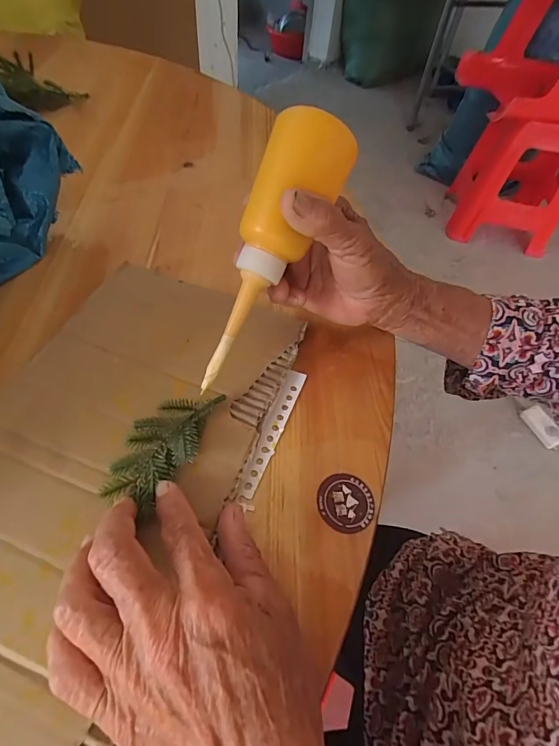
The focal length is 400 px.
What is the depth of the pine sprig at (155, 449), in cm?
24.2
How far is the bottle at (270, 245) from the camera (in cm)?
25.3
